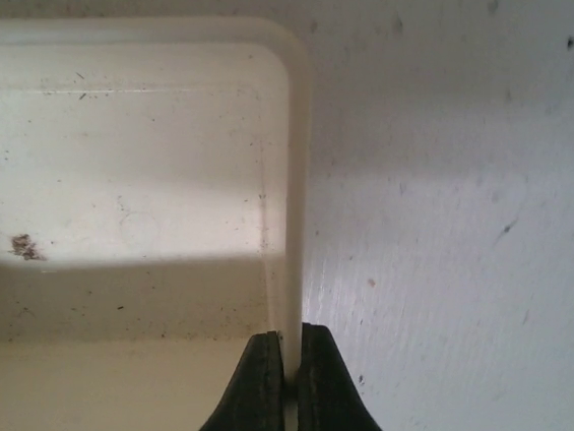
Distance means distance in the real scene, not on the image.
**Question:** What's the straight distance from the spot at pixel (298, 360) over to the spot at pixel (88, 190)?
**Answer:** 4 inches

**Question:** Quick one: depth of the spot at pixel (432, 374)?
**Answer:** 7 inches

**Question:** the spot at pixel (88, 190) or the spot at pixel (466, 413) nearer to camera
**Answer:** The spot at pixel (88, 190)

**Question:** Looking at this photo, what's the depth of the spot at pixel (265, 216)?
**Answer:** 5 inches

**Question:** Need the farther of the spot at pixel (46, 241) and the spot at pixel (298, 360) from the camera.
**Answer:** The spot at pixel (46, 241)

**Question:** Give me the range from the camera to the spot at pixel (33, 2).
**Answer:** 4 inches

